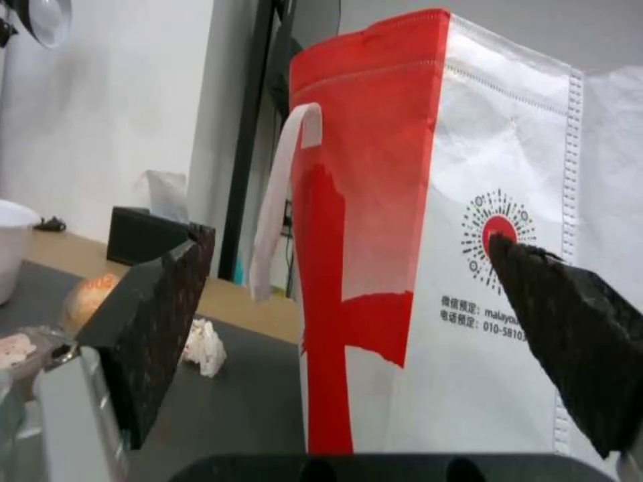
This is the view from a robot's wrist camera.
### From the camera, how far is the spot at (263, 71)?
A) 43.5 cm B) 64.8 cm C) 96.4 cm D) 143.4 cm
C

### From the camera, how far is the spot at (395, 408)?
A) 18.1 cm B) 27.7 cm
A

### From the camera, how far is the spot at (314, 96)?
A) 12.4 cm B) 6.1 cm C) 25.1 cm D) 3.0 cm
C

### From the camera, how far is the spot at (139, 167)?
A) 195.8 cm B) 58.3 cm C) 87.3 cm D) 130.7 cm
C

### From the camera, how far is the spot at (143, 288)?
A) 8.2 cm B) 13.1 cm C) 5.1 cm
A

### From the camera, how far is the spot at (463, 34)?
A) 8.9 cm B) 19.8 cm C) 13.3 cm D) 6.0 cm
B

